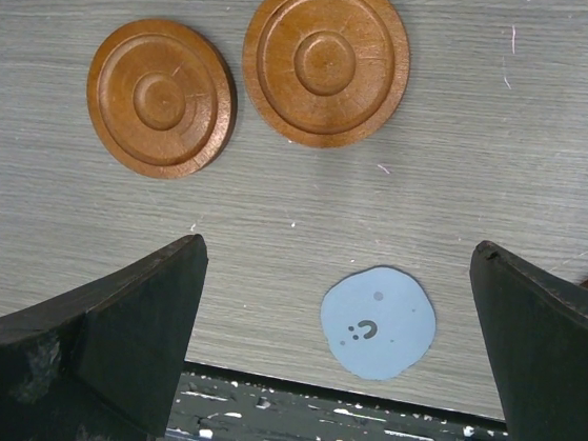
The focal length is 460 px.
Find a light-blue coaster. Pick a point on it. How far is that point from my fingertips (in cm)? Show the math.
Where the fingertips would meet: at (335, 249), depth ≈ 14.9 cm
Light-blue coaster: at (377, 315), depth ≈ 33.1 cm
Forward = object depth − fingertip depth = 33.1 − 14.9 = 18.2 cm
Right of the fingertips ≈ 2.7 cm
Down from the fingertips ≈ 7.0 cm
Distance = √(forward² + right² + down²) = √(18.2² + 2.7² + 7.0²) = 19.7 cm
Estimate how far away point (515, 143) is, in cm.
29.2
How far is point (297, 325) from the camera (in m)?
0.35
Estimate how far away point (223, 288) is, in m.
0.35
